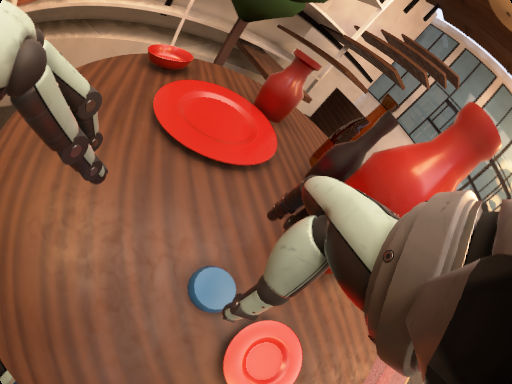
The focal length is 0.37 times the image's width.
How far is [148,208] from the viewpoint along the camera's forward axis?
0.860ft

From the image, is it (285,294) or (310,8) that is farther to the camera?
(310,8)

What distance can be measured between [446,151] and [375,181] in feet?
0.436

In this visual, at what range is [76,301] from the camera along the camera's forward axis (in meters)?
0.133

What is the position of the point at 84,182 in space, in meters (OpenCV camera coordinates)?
(-0.269, -0.015, 0.216)

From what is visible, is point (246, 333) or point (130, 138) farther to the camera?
point (130, 138)

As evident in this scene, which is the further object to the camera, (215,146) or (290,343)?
(215,146)

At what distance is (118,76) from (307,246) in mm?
614

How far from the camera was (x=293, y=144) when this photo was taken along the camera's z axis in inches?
24.75

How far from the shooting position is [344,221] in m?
0.071

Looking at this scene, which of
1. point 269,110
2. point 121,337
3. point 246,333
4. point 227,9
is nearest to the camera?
point 121,337

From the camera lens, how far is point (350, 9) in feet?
5.335

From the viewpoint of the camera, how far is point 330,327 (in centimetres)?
30.1

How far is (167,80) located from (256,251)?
21.27 inches

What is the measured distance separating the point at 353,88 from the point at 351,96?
220mm

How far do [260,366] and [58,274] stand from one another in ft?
1.008

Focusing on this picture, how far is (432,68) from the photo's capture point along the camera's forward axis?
1.235 metres

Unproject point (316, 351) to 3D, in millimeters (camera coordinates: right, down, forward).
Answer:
(112, 295, 256)

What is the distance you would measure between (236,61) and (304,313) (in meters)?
1.922

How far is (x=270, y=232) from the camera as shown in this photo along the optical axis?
365mm

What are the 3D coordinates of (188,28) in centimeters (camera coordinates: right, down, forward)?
(-73.6, -178.4, 146.2)

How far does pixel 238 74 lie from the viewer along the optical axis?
2.558 feet

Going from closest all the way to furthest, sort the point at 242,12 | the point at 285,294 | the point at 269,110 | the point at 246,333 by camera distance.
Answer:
the point at 285,294
the point at 246,333
the point at 269,110
the point at 242,12
